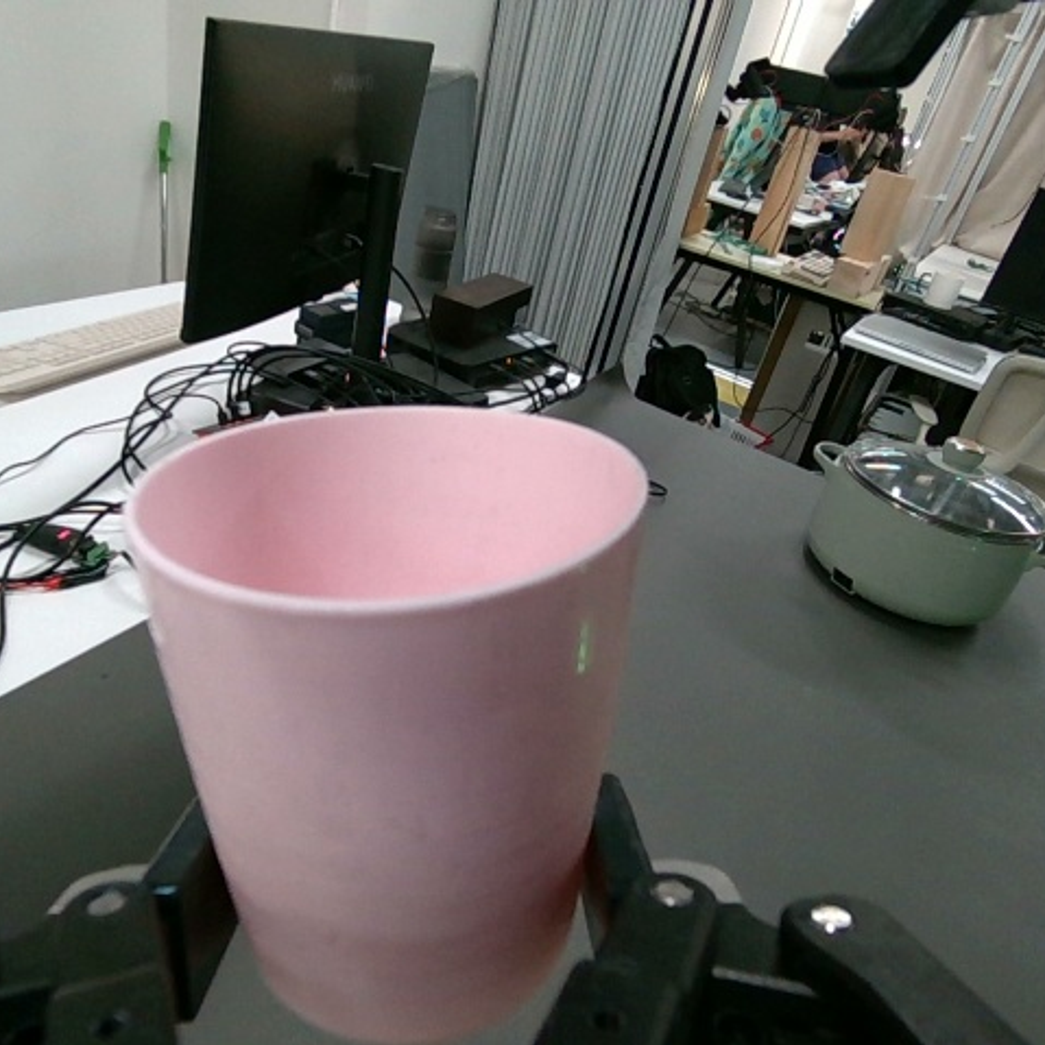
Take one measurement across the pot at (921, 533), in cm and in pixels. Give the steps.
Actual span ≈ 20.4 cm
Edge pixels: (940, 450), (940, 622)
Apparent span = 622 − 450 = 172 px
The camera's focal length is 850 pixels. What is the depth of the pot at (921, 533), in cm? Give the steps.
Distance from the camera = focal length × actual span ÷ apparent span = 850 × 20.4 ÷ 172 = 100.8 cm
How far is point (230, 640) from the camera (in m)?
0.089
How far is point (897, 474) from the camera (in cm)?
97.6
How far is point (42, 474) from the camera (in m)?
0.907
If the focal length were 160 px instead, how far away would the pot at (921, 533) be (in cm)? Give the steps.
Distance from the camera = focal length × actual span ÷ apparent span = 160 × 20.4 ÷ 172 = 19.0 cm
